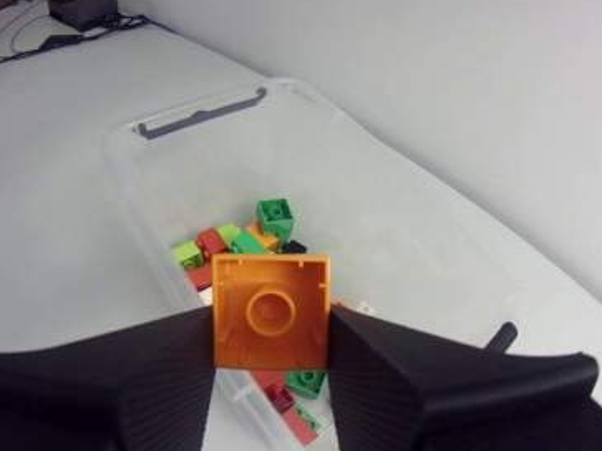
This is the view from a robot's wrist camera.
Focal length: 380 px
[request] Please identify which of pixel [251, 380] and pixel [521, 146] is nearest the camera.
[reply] pixel [251, 380]
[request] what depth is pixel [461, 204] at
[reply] about 52.8 cm
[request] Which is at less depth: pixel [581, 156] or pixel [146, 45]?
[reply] pixel [581, 156]
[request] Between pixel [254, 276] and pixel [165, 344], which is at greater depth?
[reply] pixel [254, 276]
